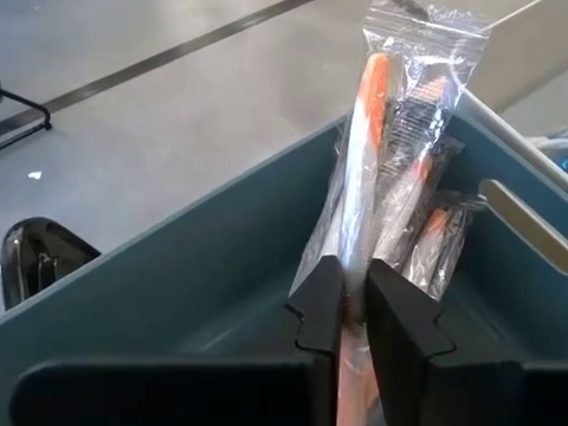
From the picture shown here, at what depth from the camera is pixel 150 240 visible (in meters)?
0.145

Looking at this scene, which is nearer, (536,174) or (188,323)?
(536,174)

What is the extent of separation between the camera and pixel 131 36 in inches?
65.62

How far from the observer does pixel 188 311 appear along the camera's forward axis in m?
0.176

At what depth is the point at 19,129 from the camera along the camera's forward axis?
1419mm

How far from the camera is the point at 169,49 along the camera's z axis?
1611mm

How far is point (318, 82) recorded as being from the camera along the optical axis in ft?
4.790

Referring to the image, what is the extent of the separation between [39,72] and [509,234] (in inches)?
73.54

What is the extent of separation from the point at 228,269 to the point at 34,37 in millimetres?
1991

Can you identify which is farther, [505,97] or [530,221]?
[505,97]

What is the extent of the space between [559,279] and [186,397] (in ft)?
0.503

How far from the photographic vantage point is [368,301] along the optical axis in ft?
0.296

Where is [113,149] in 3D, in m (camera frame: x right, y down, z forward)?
(-0.581, -0.217, 1.365)

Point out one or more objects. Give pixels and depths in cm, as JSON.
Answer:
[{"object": "wrapped orange toothbrush", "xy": [369, 142], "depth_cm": 10.4}, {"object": "dark blue bin", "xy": [175, 297], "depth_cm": 16.7}]

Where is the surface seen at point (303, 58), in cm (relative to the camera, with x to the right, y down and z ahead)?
(8.0, -61.6, 153.0)

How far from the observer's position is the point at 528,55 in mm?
203

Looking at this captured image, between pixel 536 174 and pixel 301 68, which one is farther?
pixel 301 68

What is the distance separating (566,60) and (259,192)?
232 mm
